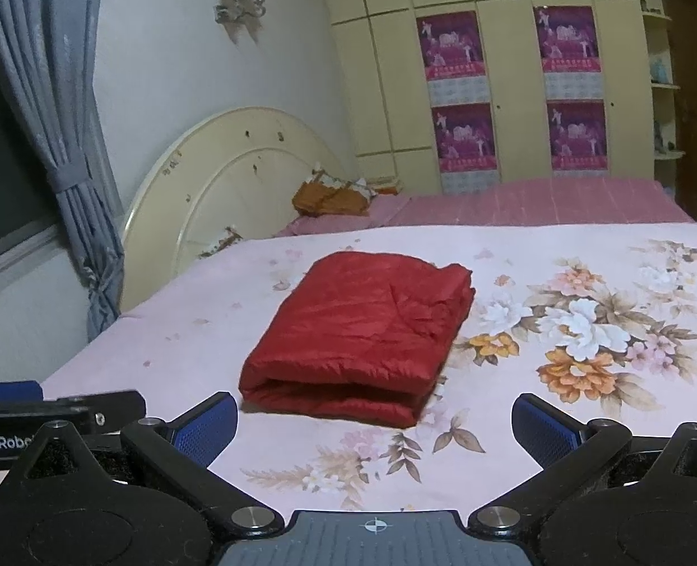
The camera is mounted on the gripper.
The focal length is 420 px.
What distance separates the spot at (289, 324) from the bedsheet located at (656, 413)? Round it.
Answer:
41 cm
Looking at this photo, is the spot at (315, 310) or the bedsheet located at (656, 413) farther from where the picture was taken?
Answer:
the spot at (315, 310)
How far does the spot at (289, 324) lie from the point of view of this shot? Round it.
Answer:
48 cm
